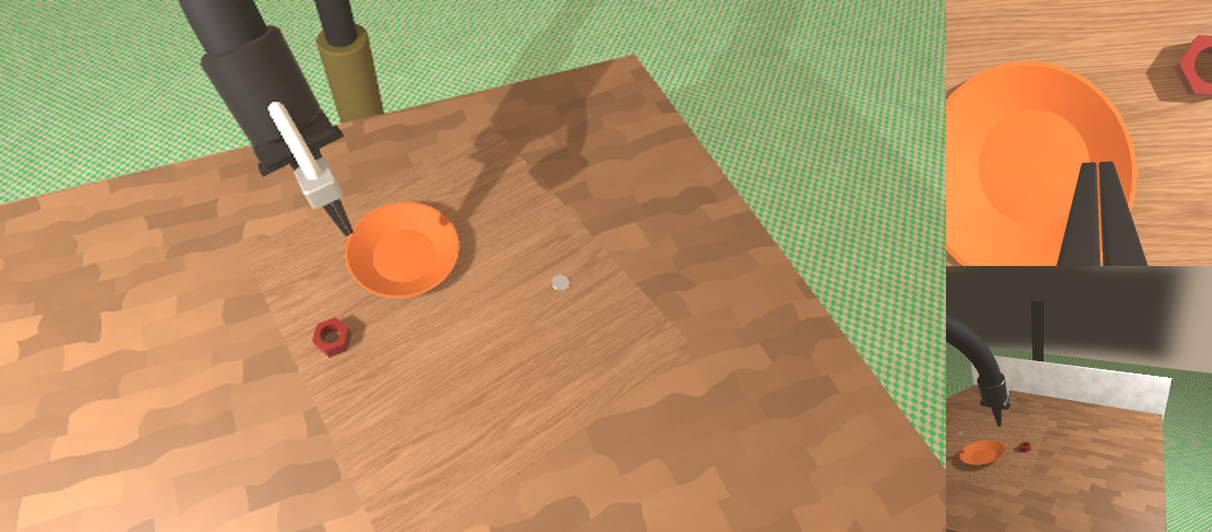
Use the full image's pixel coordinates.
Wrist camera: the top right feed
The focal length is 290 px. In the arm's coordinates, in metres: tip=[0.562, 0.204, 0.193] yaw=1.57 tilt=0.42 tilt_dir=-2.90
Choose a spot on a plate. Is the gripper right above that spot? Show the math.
Plate: pixel (1017, 167)
Where the gripper would land: (1113, 142)
Gap right in the picture ~ -0.071 m
Gap up in the picture ~ -0.017 m
Picture right, in the arm's axes = (cos(yaw), sin(yaw)) = (cos(1.57), sin(1.57)) = (0.001, 1.000)
Picture up, in the arm's axes = (-sin(yaw), cos(yaw)) = (-1.000, 0.001)
Move = gap right * picture right + gap up * picture up = -0.071 * (0.001, 1.000) + (-0.017) * (-1.000, 0.001) = (0.017, -0.071) m
Goal = tip + move = (0.562, 0.204) + (0.017, -0.071) = (0.579, 0.133) m
Distance to move = sqrt(0.017**2 + (-0.071)**2) = 0.073 m
Lined up (within 0.02 m)? 0.073 >= 0.02, so no
